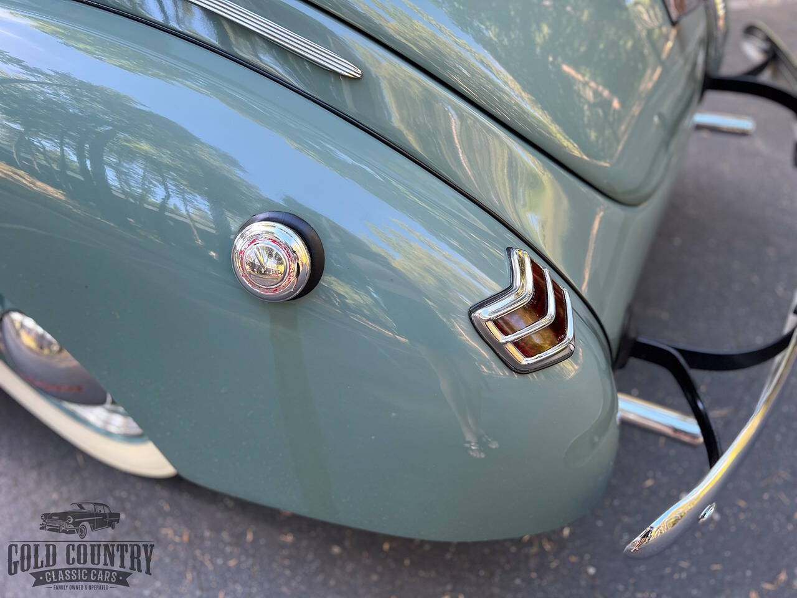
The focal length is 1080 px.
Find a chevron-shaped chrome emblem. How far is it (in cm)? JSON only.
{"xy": [528, 317], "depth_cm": 102.0}
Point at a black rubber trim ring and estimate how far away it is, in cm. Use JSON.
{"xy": [305, 237], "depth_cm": 98.7}
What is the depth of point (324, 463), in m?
1.097
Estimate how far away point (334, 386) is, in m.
1.040
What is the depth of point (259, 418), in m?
1.090
